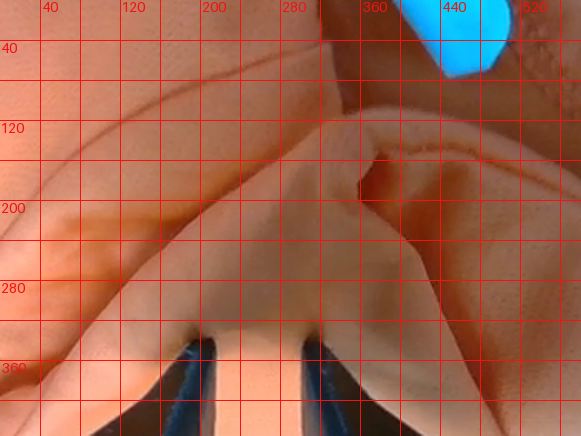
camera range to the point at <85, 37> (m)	0.13
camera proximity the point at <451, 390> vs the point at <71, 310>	point at <451, 390>
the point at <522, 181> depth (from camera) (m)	0.12
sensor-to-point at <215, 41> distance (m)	0.13
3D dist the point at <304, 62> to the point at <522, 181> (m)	0.04
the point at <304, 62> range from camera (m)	0.13
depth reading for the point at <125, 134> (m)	0.14
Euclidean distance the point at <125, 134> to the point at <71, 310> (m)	0.05
